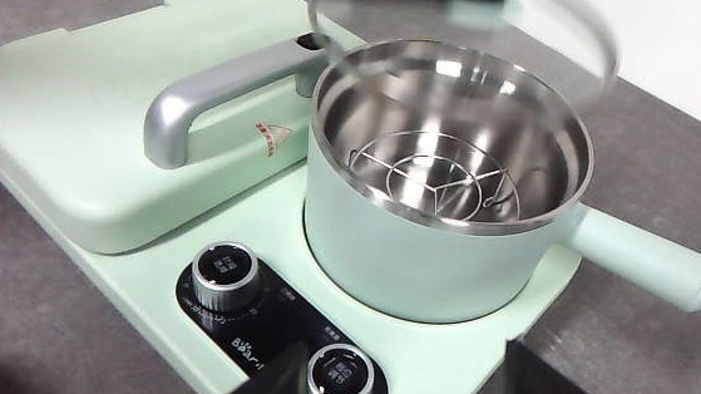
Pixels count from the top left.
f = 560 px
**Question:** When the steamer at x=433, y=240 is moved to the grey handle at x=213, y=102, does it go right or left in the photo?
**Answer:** Left

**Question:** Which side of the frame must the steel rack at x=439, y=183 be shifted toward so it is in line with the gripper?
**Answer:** Left

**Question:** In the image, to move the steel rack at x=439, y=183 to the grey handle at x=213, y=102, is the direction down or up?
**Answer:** Up

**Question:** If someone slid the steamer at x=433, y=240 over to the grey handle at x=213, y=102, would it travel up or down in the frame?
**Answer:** Up

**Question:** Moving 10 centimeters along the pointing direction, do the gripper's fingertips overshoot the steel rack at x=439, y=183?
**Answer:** No

